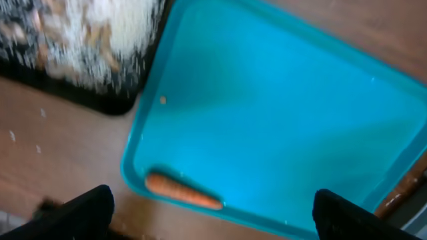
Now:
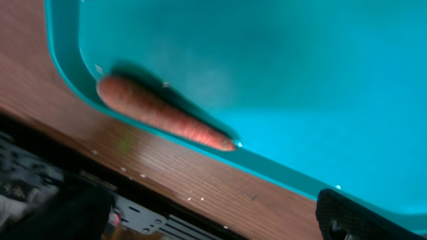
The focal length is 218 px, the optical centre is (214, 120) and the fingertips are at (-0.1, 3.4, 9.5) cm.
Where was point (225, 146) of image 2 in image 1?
[217, 206]
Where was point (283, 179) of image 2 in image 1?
[254, 222]
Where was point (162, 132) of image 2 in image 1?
[180, 203]
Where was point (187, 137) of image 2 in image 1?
[196, 203]
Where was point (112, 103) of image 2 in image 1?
[155, 189]
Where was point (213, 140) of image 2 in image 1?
[210, 203]
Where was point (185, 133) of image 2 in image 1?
[195, 201]
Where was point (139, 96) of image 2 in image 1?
[170, 182]
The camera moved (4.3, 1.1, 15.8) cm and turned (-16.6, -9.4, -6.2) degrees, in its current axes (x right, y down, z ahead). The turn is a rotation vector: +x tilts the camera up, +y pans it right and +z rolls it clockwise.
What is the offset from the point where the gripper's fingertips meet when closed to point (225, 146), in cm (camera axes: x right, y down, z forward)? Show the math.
In image 1: (217, 206)
Lens distortion: small
Corrected for the turn = (217, 206) rotated by (16.6, 9.4, 6.2) degrees = (246, 141)
Shift in x = 246 - 225 = 21 px
Pixels from centre = 246 - 214 = 32 px
Depth = (focal length · move right - pixels from centre · move ahead) / shift = (218 · 4.3 - 32 · 15.8) / 21 = (937.4 - 505.6) / 21 = 431.8 / 21 = 20.6 cm
Right of the camera = (x - centre x) · depth / focal length = (225 - 214) · 20.6 / 218 = 1.0 cm
Down from the camera = (y - centre y) · depth / focal length = (146 - 120) · 20.6 / 218 = 2.5 cm
From the fingertips = (right, down, depth) - fingertips = (1.0, 2.5, 20.6) - (-0.1, 3.4, 9.5) = (1.1, -0.9, 11.1) cm
If I closed now, would that point be between the fingertips? no
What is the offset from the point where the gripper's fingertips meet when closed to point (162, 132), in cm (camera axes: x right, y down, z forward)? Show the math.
In image 1: (180, 203)
Lens distortion: small
Corrected for the turn = (180, 203) rotated by (16.6, 9.4, 6.2) degrees = (212, 134)
Shift in x = 212 - 162 = 50 px
Pixels from centre = 212 - 214 = -2 px
Depth = (focal length · move right - pixels from centre · move ahead) / shift = (218 · 4.3 - (-2) · 15.8) / 50 = (937.4 - (-31.6)) / 50 = 969 / 50 = 19.4 cm
Right of the camera = (x - centre x) · depth / focal length = (162 - 214) · 19.4 / 218 = -4.6 cm
Down from the camera = (y - centre y) · depth / focal length = (132 - 120) · 19.4 / 218 = 1.1 cm
From the fingertips = (right, down, depth) - fingertips = (-4.6, 1.1, 19.4) - (-0.1, 3.4, 9.5) = (-4.5, -2.3, 9.9) cm
If I closed now, would that point be between the fingertips? no
